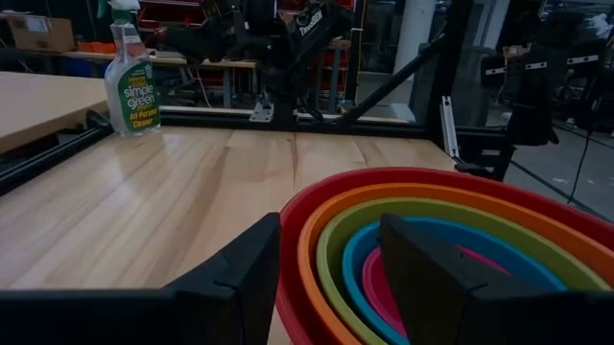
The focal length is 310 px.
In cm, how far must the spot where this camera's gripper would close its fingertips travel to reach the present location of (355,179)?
19.0

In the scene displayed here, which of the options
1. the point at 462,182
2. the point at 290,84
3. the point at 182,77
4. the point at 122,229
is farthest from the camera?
the point at 182,77

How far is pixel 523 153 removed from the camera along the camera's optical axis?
3508 mm

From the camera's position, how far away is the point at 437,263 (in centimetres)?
7.0

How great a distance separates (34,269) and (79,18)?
4.568 meters

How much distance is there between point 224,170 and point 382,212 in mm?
340

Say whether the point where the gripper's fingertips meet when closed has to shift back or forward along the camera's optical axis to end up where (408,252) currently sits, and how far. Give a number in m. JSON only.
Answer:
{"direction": "back", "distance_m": 0.026}

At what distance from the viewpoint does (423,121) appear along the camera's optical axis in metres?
0.786

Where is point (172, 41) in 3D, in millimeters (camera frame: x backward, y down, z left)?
(-504, -220, 224)

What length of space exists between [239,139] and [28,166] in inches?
14.13

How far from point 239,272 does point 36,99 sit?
937 mm

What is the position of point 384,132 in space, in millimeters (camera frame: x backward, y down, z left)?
(-774, -108, -187)

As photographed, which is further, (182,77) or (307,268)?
(182,77)

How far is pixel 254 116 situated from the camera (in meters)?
0.777

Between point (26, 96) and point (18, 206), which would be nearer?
point (18, 206)

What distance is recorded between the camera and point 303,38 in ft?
2.310

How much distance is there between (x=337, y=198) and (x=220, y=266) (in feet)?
0.704

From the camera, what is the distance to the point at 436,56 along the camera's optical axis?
2.328 feet

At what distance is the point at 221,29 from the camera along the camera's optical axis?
52.2cm

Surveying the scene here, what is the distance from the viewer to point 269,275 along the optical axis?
0.271 ft

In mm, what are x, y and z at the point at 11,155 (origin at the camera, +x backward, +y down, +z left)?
(-528, -35, 512)

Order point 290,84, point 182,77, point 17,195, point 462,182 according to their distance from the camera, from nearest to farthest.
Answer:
point 462,182
point 17,195
point 290,84
point 182,77

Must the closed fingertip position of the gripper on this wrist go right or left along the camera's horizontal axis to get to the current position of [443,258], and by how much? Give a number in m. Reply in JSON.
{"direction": "right", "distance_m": 0.022}

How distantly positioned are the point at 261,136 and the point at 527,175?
3.181m

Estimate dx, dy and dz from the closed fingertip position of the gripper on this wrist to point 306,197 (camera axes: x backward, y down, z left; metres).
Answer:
(-0.152, -0.001, 0.012)

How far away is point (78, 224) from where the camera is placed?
37.5cm
